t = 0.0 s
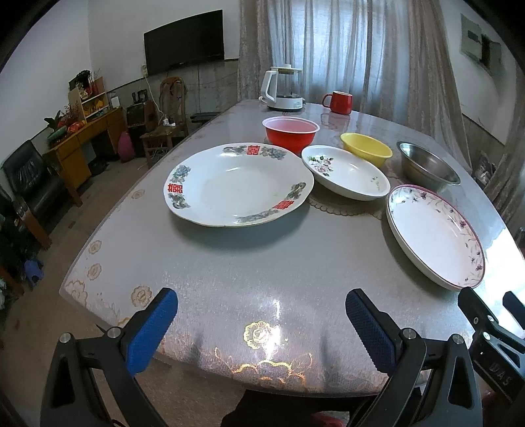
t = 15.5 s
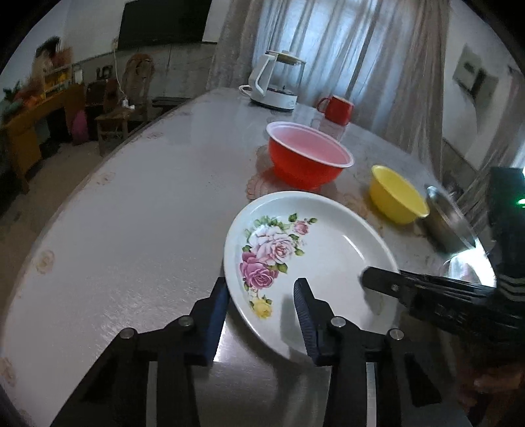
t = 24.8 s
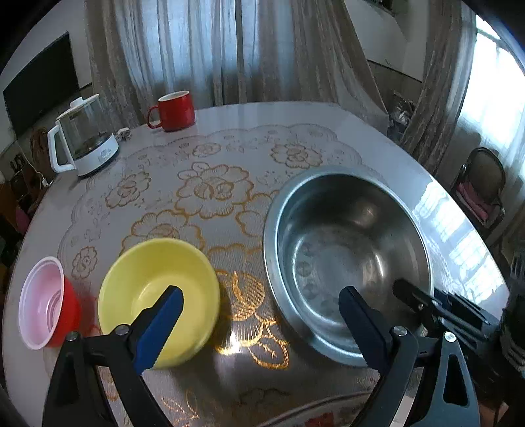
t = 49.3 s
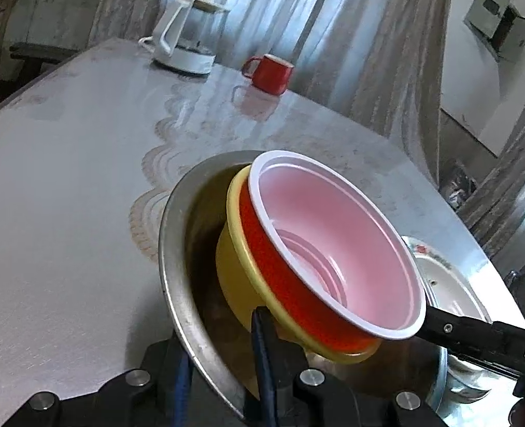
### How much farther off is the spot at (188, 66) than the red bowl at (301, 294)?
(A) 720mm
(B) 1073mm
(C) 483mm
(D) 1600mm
C

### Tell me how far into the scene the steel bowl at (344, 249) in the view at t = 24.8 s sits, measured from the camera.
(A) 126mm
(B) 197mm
B

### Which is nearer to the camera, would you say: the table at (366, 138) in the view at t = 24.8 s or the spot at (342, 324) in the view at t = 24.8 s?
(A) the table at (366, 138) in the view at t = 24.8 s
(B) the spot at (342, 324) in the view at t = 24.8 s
B

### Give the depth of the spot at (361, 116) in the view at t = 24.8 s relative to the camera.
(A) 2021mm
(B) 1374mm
B

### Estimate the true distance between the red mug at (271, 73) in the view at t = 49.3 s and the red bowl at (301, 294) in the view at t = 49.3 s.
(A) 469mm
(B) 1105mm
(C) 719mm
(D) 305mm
C

